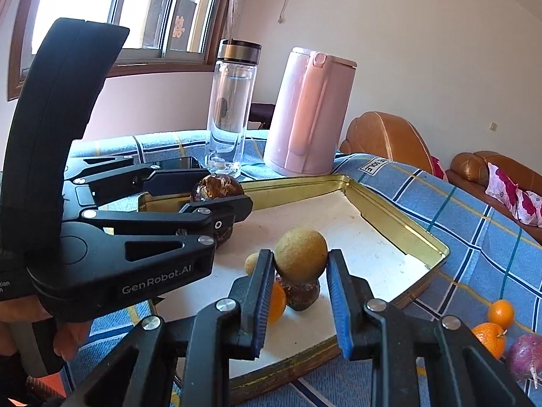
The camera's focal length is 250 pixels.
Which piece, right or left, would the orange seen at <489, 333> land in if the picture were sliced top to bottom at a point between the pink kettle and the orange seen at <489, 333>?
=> Right.
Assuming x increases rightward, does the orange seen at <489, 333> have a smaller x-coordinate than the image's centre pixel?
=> No.
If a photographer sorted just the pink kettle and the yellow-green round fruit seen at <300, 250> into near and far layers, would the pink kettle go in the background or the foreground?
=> The background.
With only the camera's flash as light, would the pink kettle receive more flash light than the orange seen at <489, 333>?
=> No.
